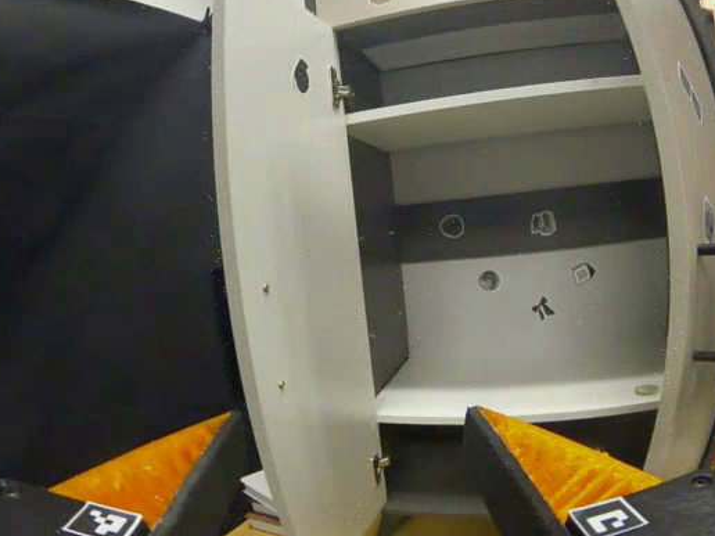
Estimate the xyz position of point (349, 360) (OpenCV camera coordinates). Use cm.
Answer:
(-0.9, 11.6, 48.3)

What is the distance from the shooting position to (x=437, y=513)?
56.3cm

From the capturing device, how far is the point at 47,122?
67.5 centimetres

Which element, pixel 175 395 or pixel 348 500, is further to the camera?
pixel 175 395

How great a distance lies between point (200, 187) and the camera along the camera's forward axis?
3.367ft

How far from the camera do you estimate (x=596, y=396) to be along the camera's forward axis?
0.51 meters

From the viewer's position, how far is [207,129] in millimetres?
1032

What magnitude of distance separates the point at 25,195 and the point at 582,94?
908 mm

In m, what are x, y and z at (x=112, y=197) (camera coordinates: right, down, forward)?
(-0.510, -0.154, 0.825)

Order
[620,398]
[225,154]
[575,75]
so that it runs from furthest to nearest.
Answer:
[575,75] → [620,398] → [225,154]

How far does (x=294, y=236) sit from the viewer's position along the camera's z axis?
1.272 feet

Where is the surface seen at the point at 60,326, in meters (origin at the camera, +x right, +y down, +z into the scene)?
(-0.569, 0.143, 0.722)

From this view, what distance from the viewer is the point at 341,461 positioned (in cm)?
44.5

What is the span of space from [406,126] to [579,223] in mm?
341

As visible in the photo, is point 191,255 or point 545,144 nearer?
point 545,144

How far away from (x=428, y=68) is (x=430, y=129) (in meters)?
0.19

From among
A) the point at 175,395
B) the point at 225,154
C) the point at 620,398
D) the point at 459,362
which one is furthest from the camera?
the point at 175,395

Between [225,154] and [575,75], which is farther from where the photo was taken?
[575,75]

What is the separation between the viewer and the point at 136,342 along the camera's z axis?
0.87m

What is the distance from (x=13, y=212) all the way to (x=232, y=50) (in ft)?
2.09

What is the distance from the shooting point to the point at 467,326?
0.75m

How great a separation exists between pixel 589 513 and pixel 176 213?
102.5 cm

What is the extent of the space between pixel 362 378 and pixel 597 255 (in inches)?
17.34
